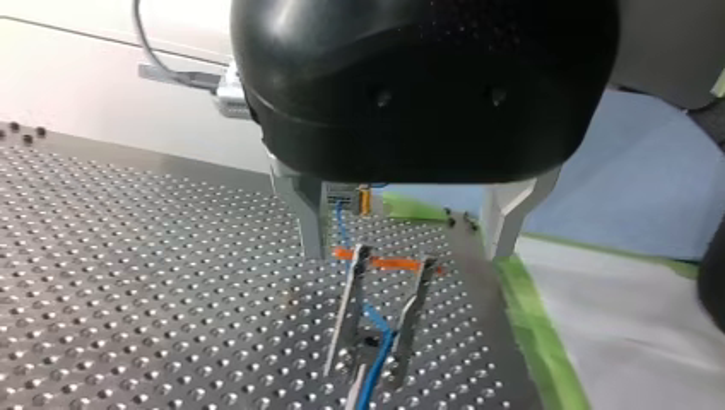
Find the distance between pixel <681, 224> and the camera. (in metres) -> Somewhere near 0.779 metres.
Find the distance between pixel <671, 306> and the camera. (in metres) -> Somewhere near 0.595 metres.
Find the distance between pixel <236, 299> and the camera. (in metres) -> Somewhere near 0.412 metres.
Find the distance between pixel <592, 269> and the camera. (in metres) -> Somewhere near 0.636 metres.
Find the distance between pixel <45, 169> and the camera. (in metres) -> Somewhere near 0.534 metres.
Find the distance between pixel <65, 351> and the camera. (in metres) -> Somewhere near 0.328 metres.
